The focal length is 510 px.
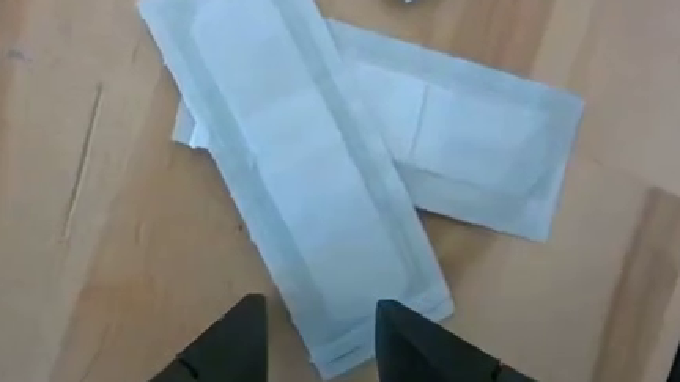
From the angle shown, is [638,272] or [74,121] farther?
[638,272]

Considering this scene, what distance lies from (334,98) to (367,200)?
2.3cm

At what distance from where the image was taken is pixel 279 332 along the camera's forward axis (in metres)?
0.108

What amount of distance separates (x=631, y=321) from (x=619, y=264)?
1.5 cm

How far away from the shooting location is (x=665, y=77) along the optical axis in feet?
0.447

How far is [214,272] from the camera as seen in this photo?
105 mm

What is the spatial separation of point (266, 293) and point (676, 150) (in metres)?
0.107

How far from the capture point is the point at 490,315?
0.397 ft

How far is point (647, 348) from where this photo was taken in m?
0.132

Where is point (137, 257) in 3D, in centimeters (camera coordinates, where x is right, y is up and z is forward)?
(-4.2, -1.4, 10.0)

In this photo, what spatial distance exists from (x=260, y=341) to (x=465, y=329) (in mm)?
54

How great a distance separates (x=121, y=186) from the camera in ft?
0.329

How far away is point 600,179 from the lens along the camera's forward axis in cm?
13.0

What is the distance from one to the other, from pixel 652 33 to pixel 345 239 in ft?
0.301

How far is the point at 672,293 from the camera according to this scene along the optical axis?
0.442 ft

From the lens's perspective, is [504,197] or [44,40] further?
[504,197]

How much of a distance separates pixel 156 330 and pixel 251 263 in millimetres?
24

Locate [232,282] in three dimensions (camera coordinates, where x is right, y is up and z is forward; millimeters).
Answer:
(-23, -19, 105)

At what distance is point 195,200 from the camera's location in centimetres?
10.4

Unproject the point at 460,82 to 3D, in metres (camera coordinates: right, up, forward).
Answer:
(0.026, 0.024, 0.119)
